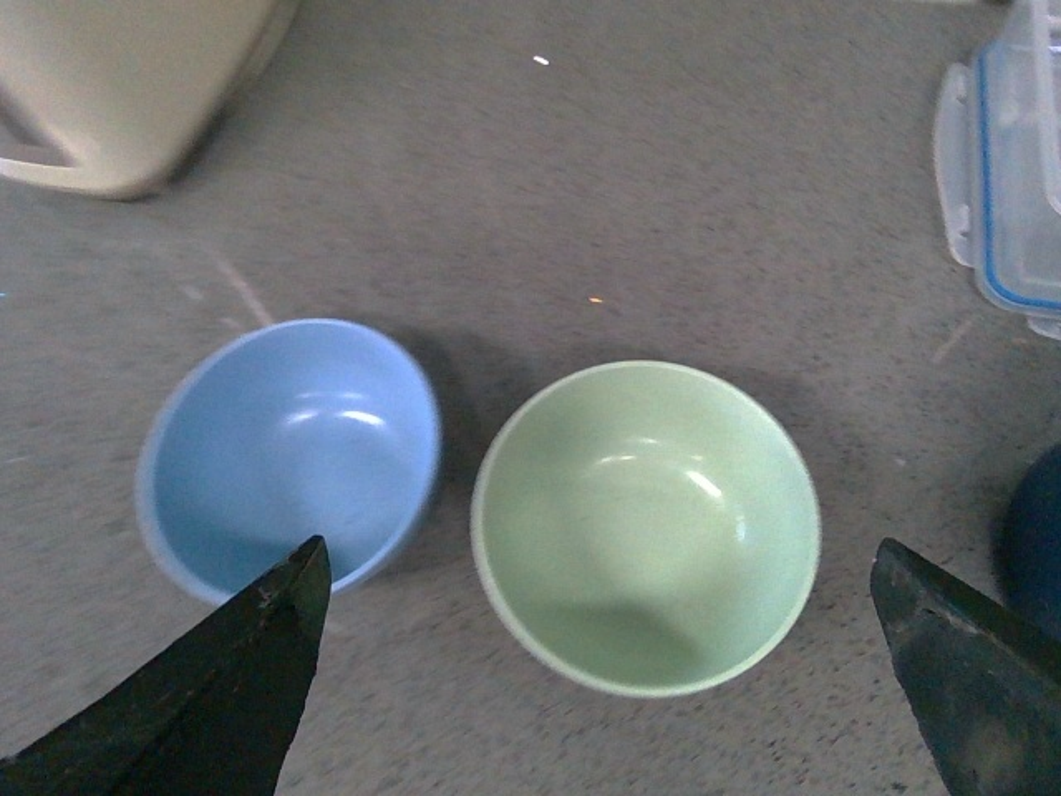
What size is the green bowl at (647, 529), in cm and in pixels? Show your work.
Physical span: about 13.3 cm
Edges: (473, 529), (819, 529)
Span in the image = 819 - 473 = 346 px
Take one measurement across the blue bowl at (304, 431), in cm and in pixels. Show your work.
Physical span: about 13.6 cm
Edges: (138, 473), (440, 443)
Span in the image = sqrt((440 - 138)^2 + (473 - 443)^2) = 303 px
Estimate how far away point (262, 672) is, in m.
0.08
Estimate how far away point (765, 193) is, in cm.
39.2
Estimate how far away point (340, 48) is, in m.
0.50
